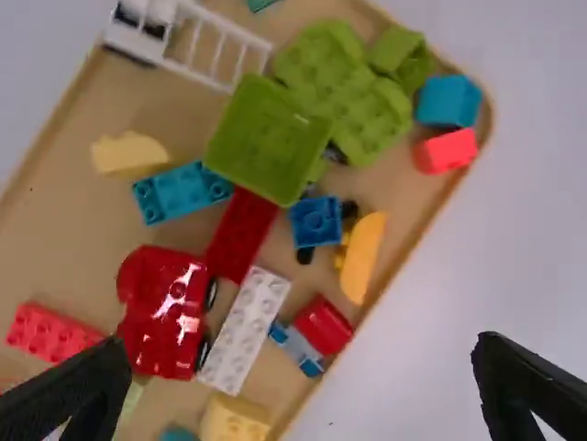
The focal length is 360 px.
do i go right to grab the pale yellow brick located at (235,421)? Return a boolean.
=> False
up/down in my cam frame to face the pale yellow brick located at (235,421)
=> Down.
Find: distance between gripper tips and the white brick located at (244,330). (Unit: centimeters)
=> About 17.7 cm.
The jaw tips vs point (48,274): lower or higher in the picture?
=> Lower.
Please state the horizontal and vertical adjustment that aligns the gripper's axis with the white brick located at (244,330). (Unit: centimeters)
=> Left 4.2 cm; down 11.2 cm.
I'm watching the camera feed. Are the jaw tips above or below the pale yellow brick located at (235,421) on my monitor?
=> Above.
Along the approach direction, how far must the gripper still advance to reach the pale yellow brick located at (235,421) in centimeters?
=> About 10.0 cm.
